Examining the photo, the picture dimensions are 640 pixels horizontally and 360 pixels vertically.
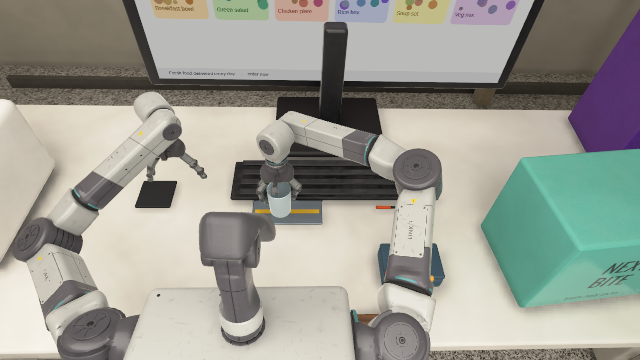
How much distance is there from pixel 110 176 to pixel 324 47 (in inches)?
30.51

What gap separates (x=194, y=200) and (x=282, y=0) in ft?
2.379

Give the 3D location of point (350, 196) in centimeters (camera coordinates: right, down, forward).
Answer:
(10.8, 5.8, 138.4)

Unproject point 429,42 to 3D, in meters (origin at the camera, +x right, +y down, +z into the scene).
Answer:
(0.377, -0.473, 1.351)

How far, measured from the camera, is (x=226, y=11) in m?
1.249

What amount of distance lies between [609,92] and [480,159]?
52.6 centimetres

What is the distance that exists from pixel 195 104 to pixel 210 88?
0.192 meters

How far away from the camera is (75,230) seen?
35.13 inches

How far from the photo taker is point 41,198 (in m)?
1.355

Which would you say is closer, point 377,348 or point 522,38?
point 377,348

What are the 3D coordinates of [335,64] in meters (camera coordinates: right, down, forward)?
(0.053, -0.397, 1.349)

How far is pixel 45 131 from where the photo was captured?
1.573 meters

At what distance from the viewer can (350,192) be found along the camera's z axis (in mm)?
1380

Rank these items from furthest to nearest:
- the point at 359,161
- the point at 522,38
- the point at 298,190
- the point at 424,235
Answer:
1. the point at 522,38
2. the point at 298,190
3. the point at 359,161
4. the point at 424,235

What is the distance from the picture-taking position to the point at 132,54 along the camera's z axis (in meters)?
3.080

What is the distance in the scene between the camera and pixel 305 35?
131.8cm

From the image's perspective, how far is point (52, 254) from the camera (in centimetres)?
80.0

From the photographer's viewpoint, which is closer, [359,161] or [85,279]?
[85,279]

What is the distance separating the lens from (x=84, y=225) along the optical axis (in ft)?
2.950

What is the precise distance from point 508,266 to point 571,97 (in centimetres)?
256.2

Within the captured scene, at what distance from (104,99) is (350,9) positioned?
2.347 meters

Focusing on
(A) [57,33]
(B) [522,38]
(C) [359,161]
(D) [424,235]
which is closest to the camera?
(D) [424,235]

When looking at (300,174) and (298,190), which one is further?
(300,174)
